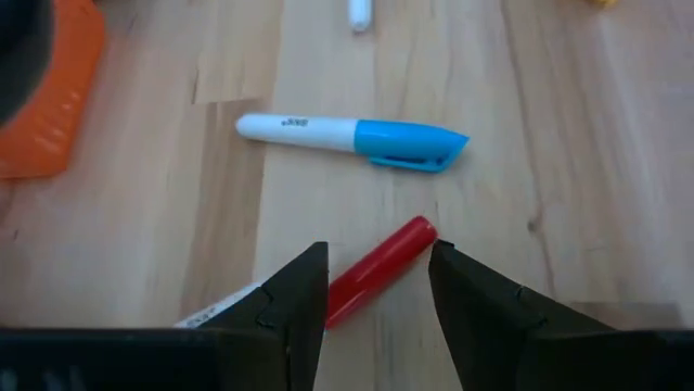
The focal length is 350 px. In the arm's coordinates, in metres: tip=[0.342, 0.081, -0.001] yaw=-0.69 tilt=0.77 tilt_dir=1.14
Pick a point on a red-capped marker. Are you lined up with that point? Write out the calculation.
Red-capped marker: at (380, 265)
Going straight down, the gripper lands at: (384, 263)
Gap right in the picture ~ -0.002 m
Gap up in the picture ~ -0.001 m
Picture right, in the arm's axes = (cos(yaw), sin(yaw)) = (cos(-0.69), sin(-0.69)) = (0.771, -0.637)
Picture up, in the arm's axes = (-sin(yaw), cos(yaw)) = (0.637, 0.771)
Move = gap right * picture right + gap up * picture up = -0.002 * (0.771, -0.637) + (-0.001) * (0.637, 0.771) = (-0.002, 0.001) m
New position = tip + move = (0.342, 0.081) + (-0.002, 0.001) = (0.340, 0.082) m
Length of the move = sqrt((-0.002)**2 + 0.001**2) = 0.002 m
Lined up (within 0.02 m)? 0.002 < 0.02, so yes
